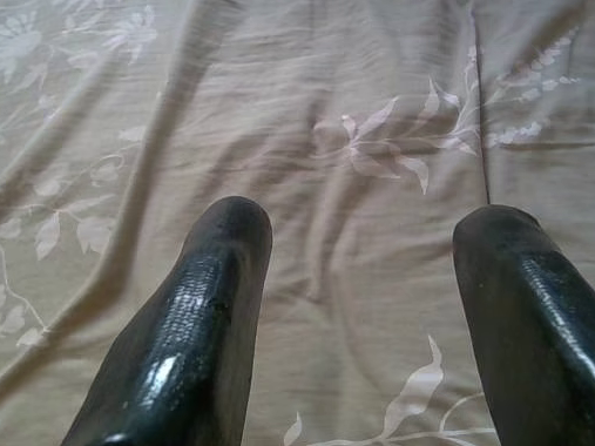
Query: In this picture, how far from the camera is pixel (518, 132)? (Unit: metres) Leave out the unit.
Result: 0.359
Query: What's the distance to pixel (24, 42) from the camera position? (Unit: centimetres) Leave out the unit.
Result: 47.2
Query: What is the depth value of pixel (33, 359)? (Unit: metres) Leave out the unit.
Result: 0.350
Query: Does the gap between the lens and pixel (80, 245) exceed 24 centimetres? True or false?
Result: True
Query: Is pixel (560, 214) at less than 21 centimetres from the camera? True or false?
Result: False
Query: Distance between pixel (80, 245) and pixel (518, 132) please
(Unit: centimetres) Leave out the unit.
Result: 35.6
